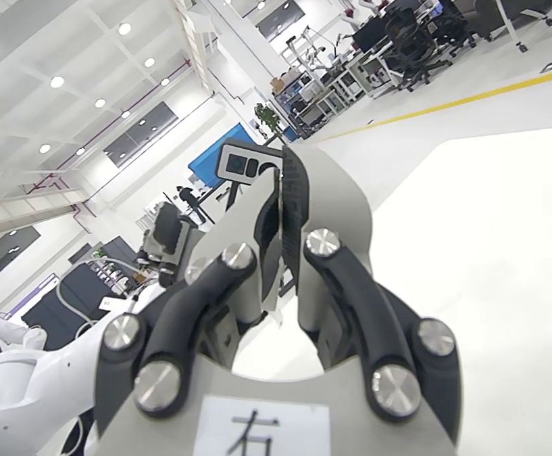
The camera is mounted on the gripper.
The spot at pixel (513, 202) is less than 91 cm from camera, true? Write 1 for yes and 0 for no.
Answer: 1
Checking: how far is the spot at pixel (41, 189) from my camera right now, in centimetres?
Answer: about 638.1 cm
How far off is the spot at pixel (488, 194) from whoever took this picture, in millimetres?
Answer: about 436 mm
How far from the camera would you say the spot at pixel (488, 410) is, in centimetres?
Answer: about 26.7 cm
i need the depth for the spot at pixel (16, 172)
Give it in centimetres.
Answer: about 570.9 cm
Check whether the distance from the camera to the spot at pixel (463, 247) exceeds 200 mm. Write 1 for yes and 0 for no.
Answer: 1
